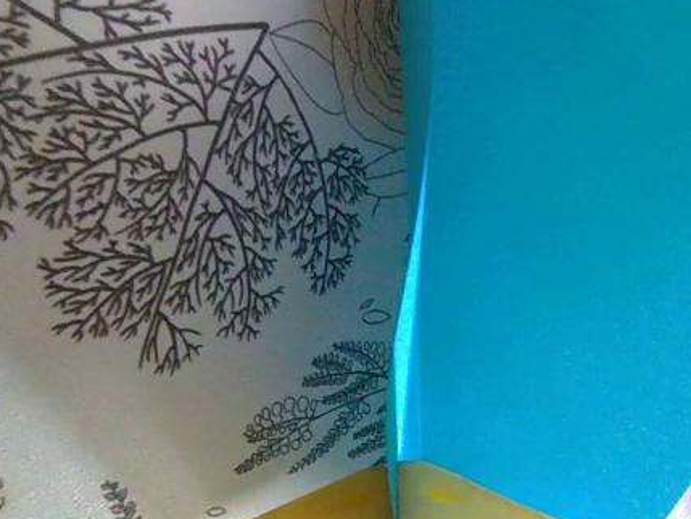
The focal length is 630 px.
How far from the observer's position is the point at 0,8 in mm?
67

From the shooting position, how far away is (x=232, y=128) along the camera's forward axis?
8.5cm

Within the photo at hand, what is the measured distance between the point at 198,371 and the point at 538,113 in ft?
0.217

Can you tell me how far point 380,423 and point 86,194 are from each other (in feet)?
0.214

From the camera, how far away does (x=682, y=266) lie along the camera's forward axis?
11.0 cm

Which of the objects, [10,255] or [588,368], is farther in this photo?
[588,368]

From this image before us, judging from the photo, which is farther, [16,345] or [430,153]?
[430,153]

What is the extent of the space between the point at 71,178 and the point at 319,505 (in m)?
0.049

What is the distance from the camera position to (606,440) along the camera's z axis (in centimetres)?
11.9

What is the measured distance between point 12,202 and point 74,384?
2.3 cm

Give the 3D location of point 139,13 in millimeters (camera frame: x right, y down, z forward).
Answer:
(-24, -29, 75)

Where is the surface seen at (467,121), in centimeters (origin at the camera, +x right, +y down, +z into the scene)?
(2.0, -2.2, 10.0)

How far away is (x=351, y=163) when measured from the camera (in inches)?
3.89

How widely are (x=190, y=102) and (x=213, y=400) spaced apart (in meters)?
0.042

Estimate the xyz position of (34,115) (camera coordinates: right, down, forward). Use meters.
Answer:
(-0.034, -0.016, 0.071)

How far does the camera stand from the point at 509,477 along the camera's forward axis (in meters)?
0.120

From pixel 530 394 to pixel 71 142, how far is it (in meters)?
0.086

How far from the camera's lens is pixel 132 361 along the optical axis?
8.3 cm

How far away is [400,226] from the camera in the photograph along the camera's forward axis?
0.353 ft

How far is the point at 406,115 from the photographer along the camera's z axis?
0.103m

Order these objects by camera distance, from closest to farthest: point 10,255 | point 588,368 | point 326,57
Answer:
point 10,255, point 326,57, point 588,368

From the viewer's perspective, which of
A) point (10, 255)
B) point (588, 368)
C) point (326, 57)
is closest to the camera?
point (10, 255)
